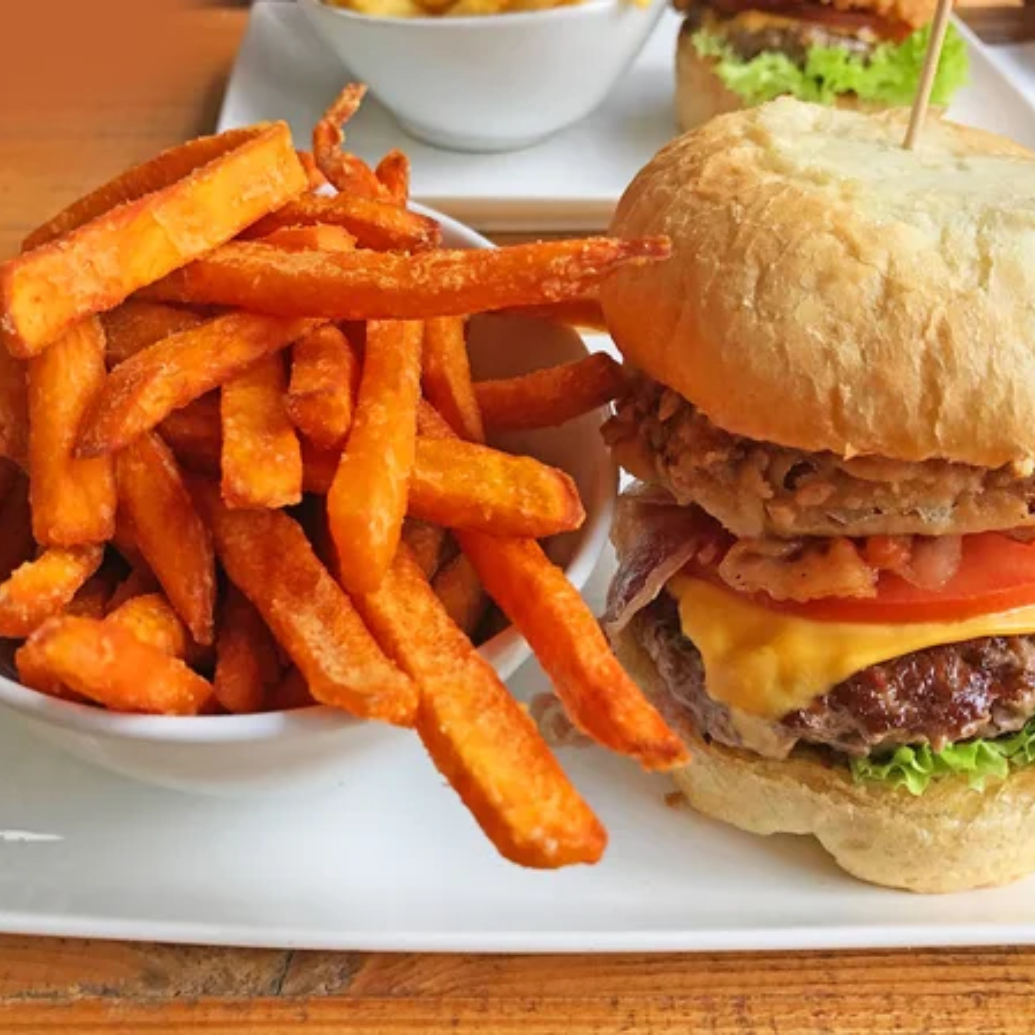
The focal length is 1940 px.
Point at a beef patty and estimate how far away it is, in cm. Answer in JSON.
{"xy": [895, 688], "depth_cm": 33.2}
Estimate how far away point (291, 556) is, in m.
0.298
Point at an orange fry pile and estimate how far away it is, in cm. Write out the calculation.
Position in the image: (282, 466)
Edges: (12, 259), (676, 764)
Apparent span = √((676 − 12)² + (764 − 259)²) = 834 px
True span ≈ 13.0 cm
Depth = focal length × true span ÷ apparent span = 1940 × 13.0 ÷ 834 = 30.2 cm
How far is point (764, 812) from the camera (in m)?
0.337
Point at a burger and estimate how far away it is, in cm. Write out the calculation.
Position in the image: (913, 480)
Edges: (913, 888), (927, 127)
Apparent span = √((927 − 913)² + (888 − 127)²) = 761 px
True span ≈ 12.9 cm
Depth = focal length × true span ÷ apparent span = 1940 × 12.9 ÷ 761 = 32.9 cm
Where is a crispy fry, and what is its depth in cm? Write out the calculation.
Position in the image: (399, 280)
Edges: (146, 293), (667, 252)
Apparent span = √((667 − 146)² + (293 − 252)²) = 523 px
True span ≈ 8.3 cm
Depth = focal length × true span ÷ apparent span = 1940 × 8.3 ÷ 523 = 30.8 cm
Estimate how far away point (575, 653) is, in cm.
28.9
